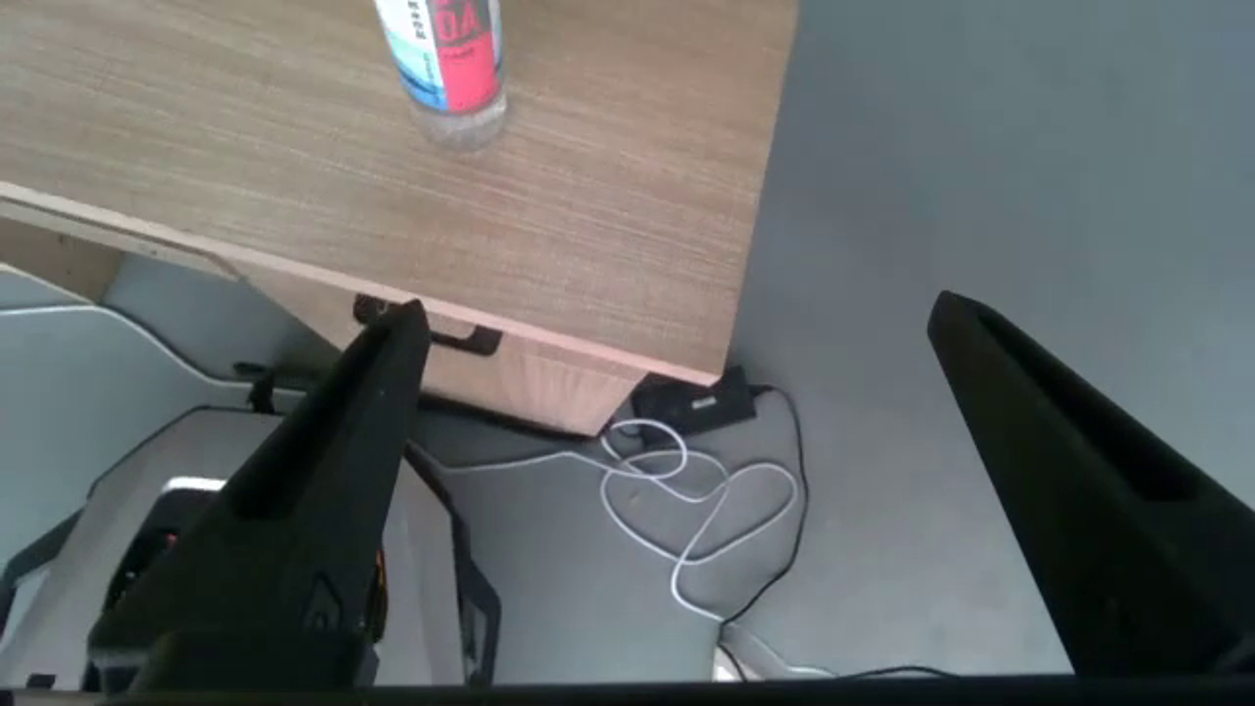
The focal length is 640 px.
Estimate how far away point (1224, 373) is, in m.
1.334
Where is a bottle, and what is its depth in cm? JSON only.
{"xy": [442, 32], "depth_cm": 29.6}
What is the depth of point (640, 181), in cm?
42.2
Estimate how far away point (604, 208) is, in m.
0.413
